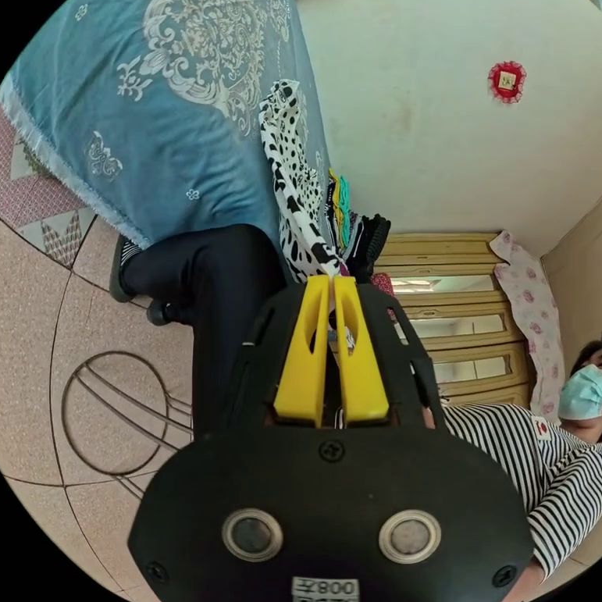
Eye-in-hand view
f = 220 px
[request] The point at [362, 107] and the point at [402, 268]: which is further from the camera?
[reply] the point at [402, 268]
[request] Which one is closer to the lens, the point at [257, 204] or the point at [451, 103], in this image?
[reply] the point at [257, 204]
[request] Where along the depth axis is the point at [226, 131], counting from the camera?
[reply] around 324 millimetres
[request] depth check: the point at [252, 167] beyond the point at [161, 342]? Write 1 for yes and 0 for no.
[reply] 0
